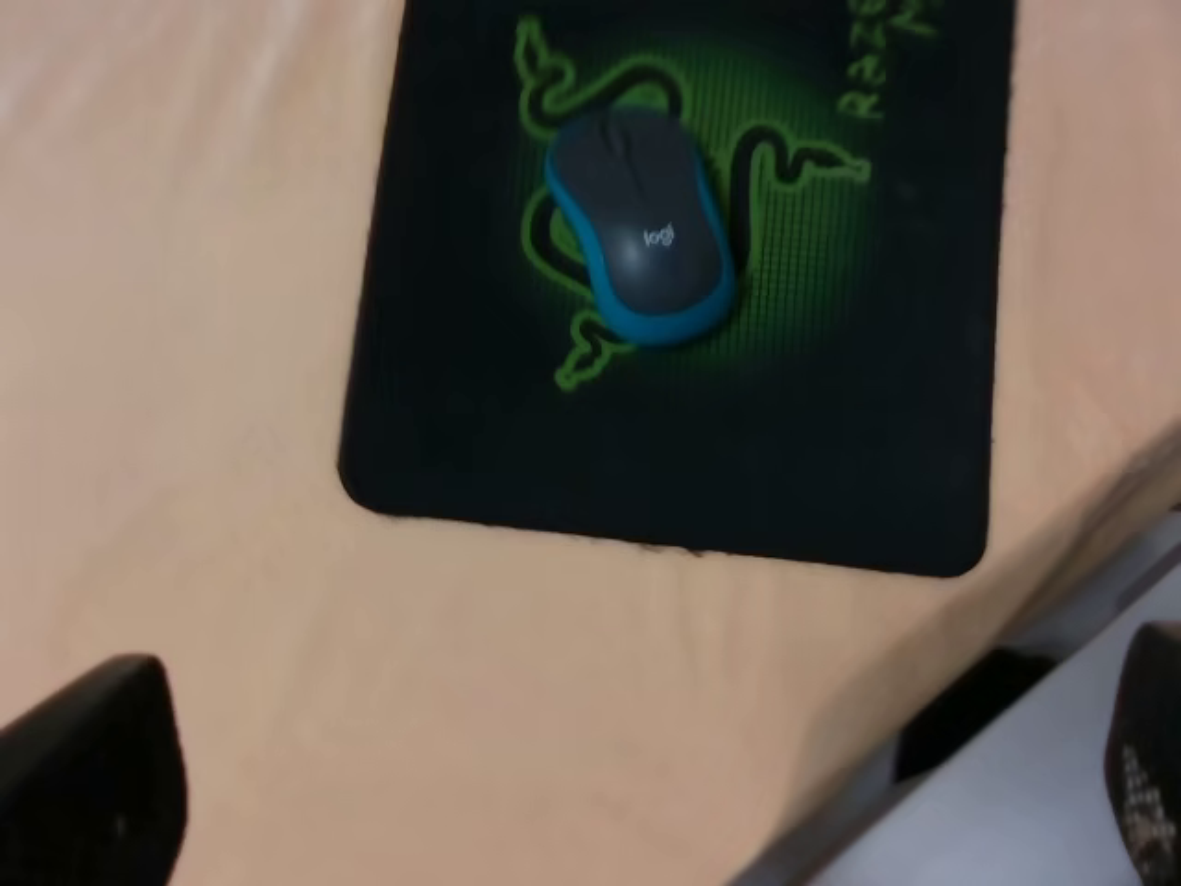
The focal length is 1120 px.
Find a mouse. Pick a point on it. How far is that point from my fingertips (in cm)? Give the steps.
Where the fingertips would meet: pixel (630, 722), depth: about 12.4 cm
Mouse: pixel (624, 174), depth: about 40.6 cm
Forward = object depth - fingertip depth = 40.6 - 12.4 = 28.2 cm
Right of the fingertips: about 0.5 cm
Down from the fingertips: about -13.0 cm
Total distance = sqrt(forward^2 + right^2 + down^2) = sqrt(28.2^2 + 0.5^2 + (-13.0)^2) = 31.1 cm
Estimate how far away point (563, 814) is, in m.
0.40
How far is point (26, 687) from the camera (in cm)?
40.2
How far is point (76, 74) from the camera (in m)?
0.44
